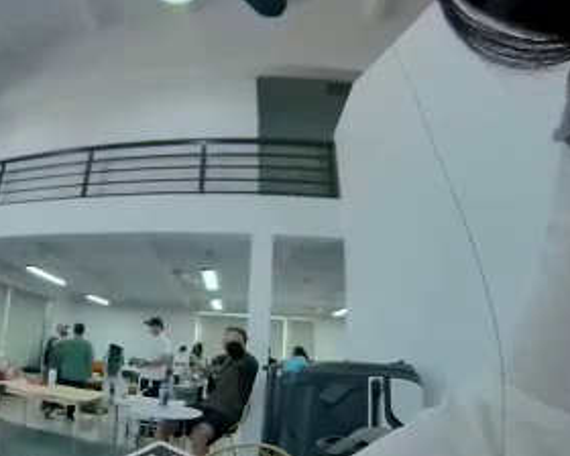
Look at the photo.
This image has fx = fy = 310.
Between the point at <206, 334> and the point at <147, 104>, the greater distance from the camera belongs to the point at <206, 334>.
The vector from the point at <206, 334> to the point at <316, 330> has a length of 1.8 m.
The picture puts the point at <104, 448> at a depth of 2.1 m.
The distance separating the point at <104, 448> and the point at <147, 104> is roughly 4.2 m.
